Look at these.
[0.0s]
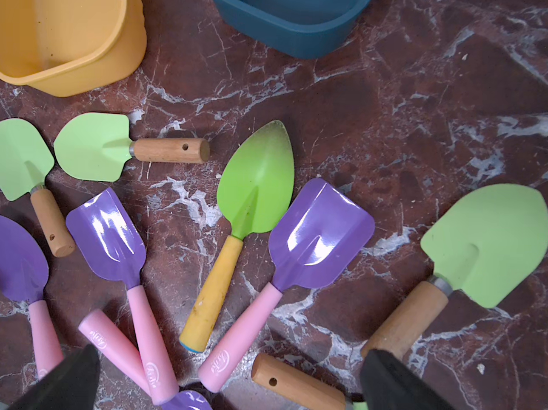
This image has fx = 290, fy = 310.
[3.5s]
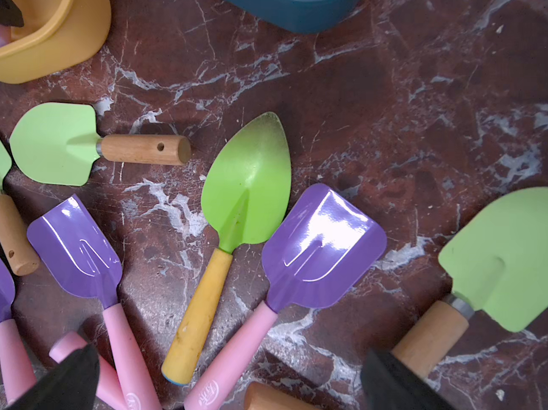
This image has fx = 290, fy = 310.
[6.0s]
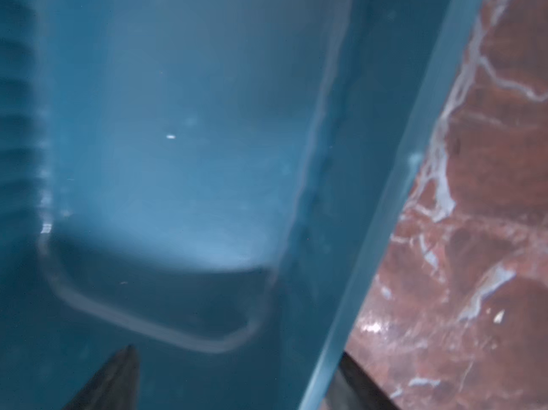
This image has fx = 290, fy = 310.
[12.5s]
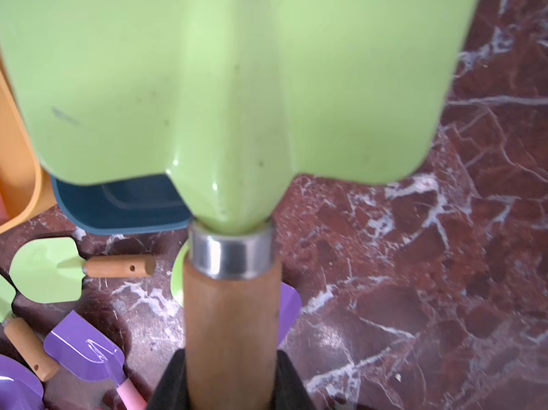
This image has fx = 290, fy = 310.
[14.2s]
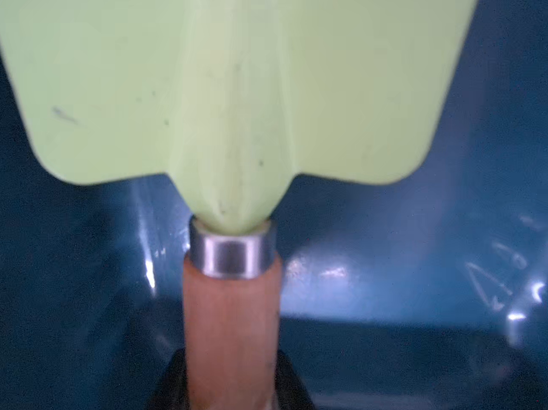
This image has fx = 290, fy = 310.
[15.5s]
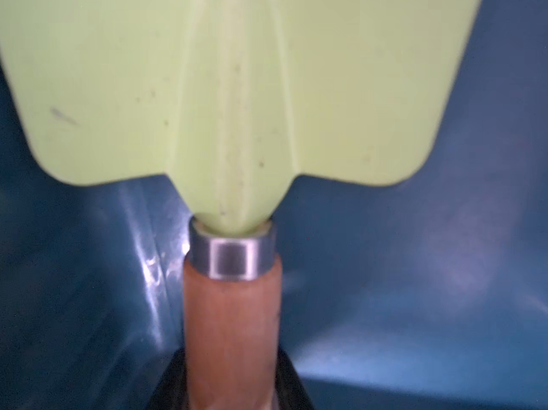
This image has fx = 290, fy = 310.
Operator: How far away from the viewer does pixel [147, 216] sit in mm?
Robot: 75 mm
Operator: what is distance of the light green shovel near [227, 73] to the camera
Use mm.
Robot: 49 mm
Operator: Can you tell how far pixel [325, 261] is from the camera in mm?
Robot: 78 mm
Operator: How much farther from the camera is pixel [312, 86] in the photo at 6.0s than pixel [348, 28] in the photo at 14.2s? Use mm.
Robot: 80 mm
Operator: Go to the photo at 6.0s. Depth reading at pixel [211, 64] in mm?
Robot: 125 mm
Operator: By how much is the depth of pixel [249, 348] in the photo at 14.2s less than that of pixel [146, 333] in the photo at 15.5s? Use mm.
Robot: 27 mm
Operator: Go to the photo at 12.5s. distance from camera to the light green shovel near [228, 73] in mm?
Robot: 48 mm
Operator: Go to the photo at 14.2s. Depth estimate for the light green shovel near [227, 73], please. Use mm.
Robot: 49 mm
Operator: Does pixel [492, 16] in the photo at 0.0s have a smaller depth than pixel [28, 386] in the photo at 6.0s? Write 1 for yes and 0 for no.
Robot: 0
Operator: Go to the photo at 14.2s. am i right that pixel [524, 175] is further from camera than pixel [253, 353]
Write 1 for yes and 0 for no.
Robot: 1
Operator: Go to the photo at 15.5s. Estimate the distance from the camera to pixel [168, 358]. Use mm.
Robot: 97 mm
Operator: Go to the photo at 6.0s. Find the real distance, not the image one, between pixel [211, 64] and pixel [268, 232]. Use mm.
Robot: 79 mm
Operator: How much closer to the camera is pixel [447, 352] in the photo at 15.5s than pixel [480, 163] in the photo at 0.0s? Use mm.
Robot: 193 mm
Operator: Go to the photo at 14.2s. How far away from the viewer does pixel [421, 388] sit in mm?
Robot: 128 mm
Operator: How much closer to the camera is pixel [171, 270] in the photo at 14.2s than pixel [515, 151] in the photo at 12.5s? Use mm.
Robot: 215 mm
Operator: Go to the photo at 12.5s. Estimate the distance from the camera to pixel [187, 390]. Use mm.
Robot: 76 mm
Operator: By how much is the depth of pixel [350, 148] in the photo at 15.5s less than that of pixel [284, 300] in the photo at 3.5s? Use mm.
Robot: 184 mm
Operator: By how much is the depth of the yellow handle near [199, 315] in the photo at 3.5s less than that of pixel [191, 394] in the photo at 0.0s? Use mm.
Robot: 47 mm
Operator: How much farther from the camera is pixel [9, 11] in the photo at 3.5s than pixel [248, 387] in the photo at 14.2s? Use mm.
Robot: 143 mm
